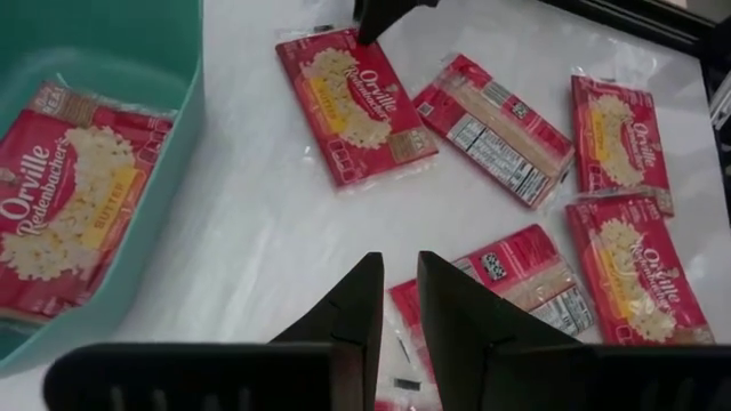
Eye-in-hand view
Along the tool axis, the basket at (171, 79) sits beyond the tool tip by 24.7 cm.
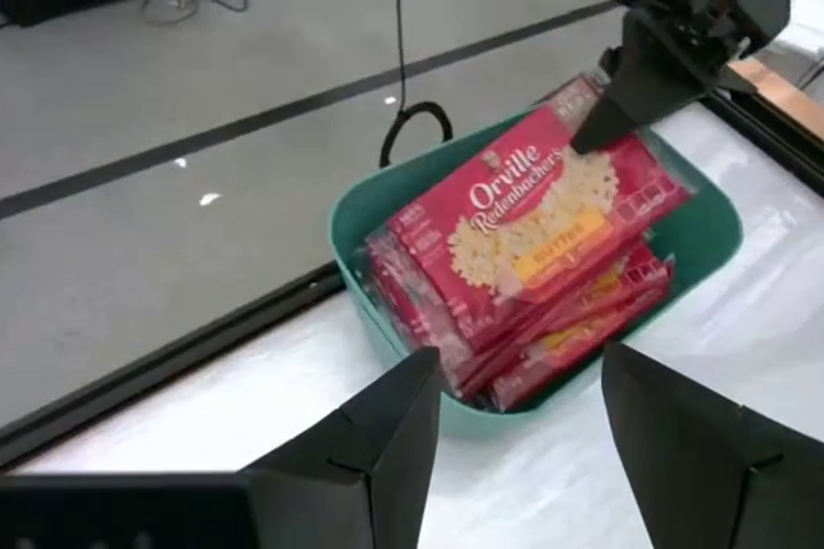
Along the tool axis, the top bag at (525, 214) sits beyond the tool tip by 21.9 cm.
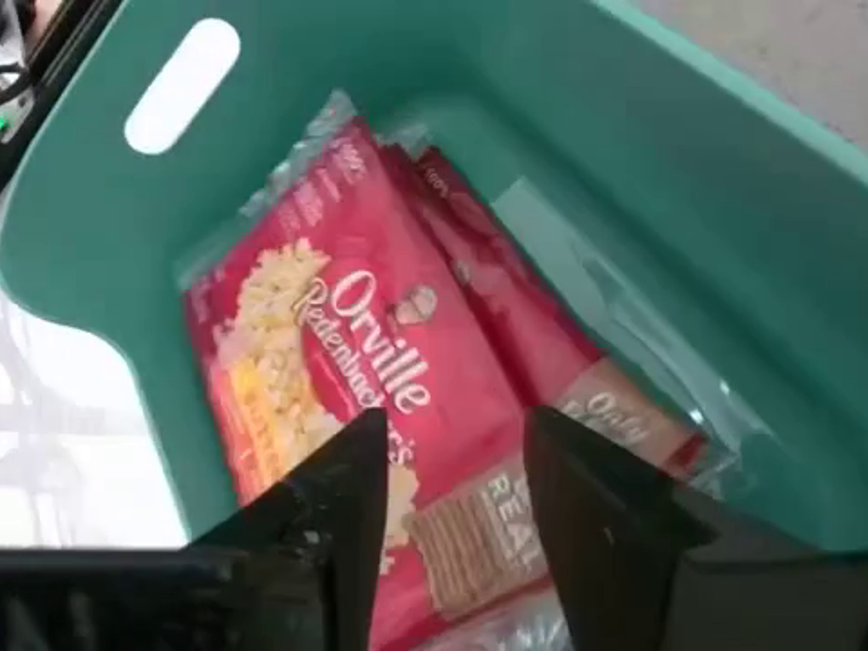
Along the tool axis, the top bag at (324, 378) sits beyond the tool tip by 7.4 cm.
